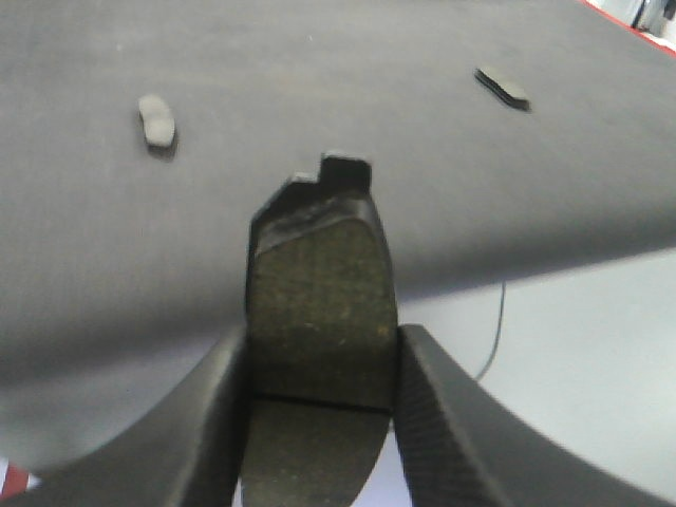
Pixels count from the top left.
Where along the depth axis is the point at x=543, y=187, counting from the camera? Measure in centimetres. Just the number.
Answer:
59
distance camera the point at x=612, y=315
Measure in centimetres. Just the number.
Answer:
144
Quick one: depth of the point at x=428, y=420? Measure in centimetres. Just the number.
Answer:
9
Let me know the depth of the point at x=248, y=89. Measure in centimetres. Just the number.
Answer:
67
Depth estimate for the point at x=237, y=181, please. Measure in centimetres. Just the number.
Answer:
54
I need to know which of the point at x=378, y=333 and the point at x=170, y=452 is farther from the camera.
Answer:
point at x=378, y=333
Estimate how far the point at x=612, y=315 lies from the point at x=543, y=187 in the physical scene. Measure in centimetres. Just the number.
Answer:
105
